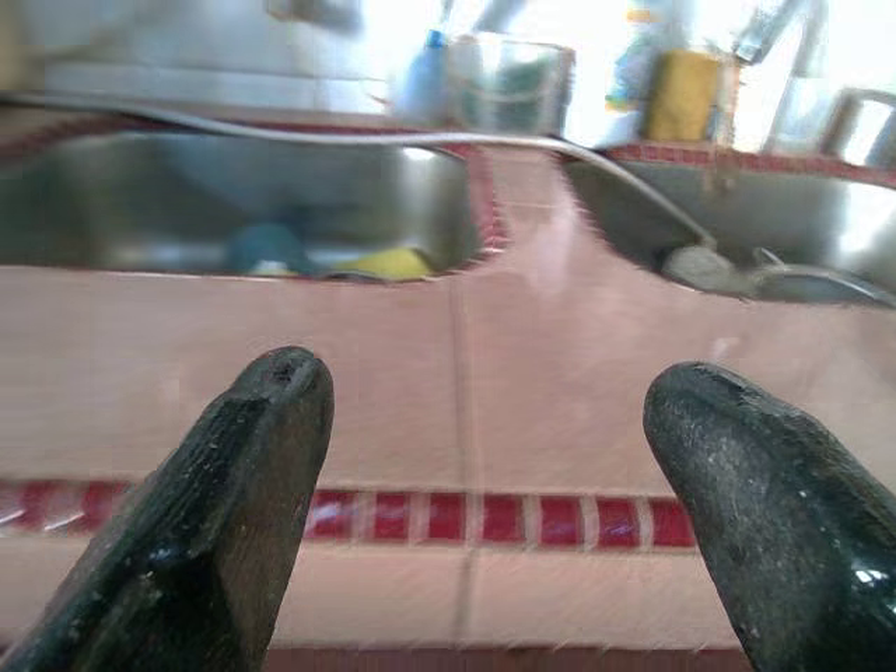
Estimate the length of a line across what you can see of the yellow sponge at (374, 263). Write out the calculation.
True size ≈ 10.1 cm
Edges: (338, 263), (427, 263)
Apparent size = 427 − 338 = 89 px
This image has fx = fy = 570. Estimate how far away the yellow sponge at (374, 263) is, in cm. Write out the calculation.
Depth = focal length × true size ÷ apparent size = 570 × 10.1 ÷ 89 = 64.7 cm
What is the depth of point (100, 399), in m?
0.221
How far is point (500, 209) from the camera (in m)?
0.424
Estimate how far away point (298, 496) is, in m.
0.086
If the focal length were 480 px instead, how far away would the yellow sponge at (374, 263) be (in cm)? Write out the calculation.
Depth = focal length × true size ÷ apparent size = 480 × 10.1 ÷ 89 = 54.5 cm
